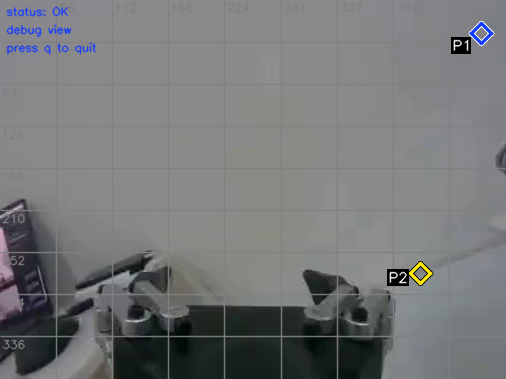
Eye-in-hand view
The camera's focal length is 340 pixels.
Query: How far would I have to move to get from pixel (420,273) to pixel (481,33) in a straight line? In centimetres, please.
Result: Approximately 41 centimetres
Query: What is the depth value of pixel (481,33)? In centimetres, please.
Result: Approximately 56 centimetres
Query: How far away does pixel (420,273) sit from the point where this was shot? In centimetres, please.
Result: Approximately 65 centimetres
